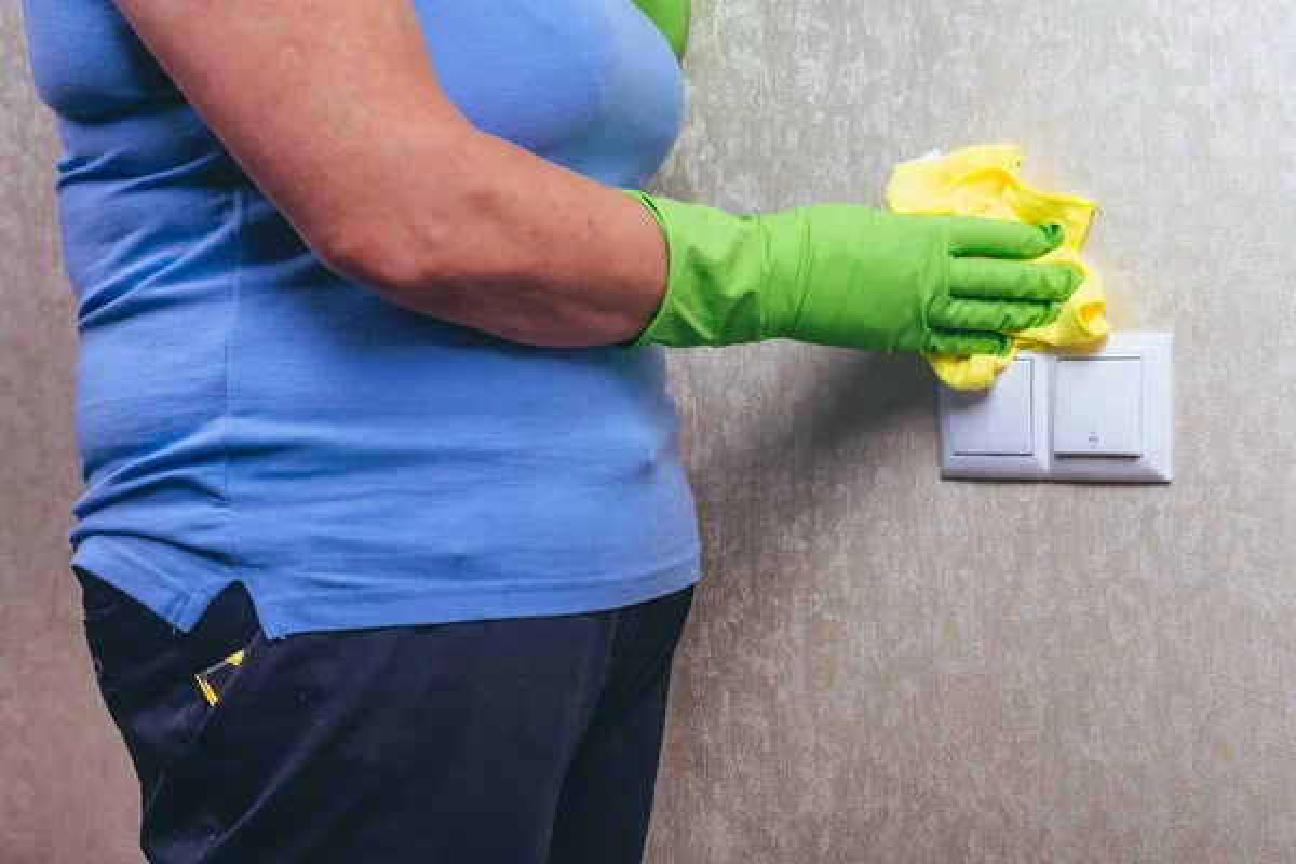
viewer distance to the light switch plate seen at column 1042, row 417: 1.30 m
viewer distance to the green rubber glove seen at column 854, row 279: 1.18 m
viewer distance to the yellow cleaning cloth: 1.28 m
viewer distance to pixel column 493, row 76: 1.06 m
viewer distance to pixel column 366, row 534: 1.03 m
viewer distance to pixel column 994, row 70: 1.32 m
the green rubber glove seen at column 854, row 279 to the light switch plate seen at column 1042, row 417 straight line: 0.20 m
spatial distance the yellow cleaning cloth seen at column 1016, row 204 to pixel column 990, row 374: 0.11 m
